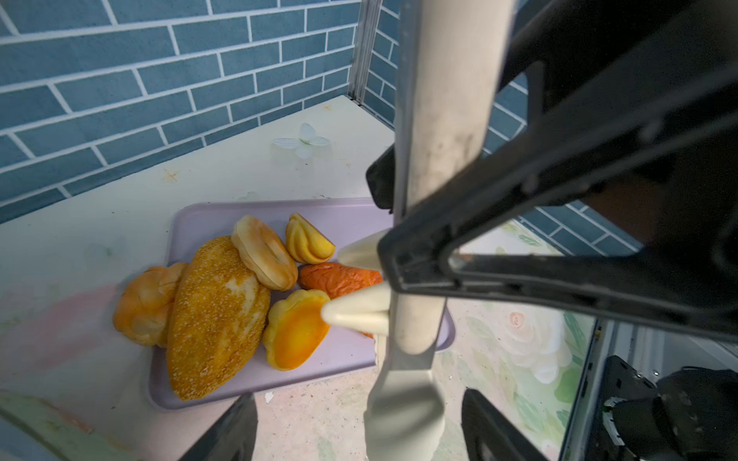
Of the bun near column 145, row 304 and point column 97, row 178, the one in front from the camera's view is the bun near column 145, row 304.
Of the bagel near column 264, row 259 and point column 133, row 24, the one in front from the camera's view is the bagel near column 264, row 259.
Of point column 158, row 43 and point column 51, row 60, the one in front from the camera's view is point column 51, row 60.
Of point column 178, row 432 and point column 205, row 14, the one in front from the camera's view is point column 178, row 432.
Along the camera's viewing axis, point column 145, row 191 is 0.399 m out.
